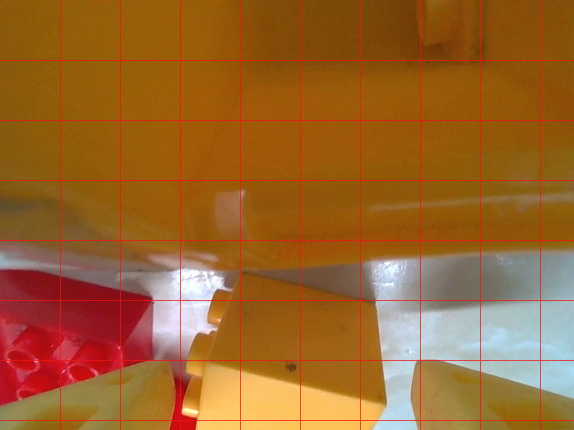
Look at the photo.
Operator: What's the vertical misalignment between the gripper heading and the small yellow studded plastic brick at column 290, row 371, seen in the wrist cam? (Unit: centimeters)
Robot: 1.2 cm up
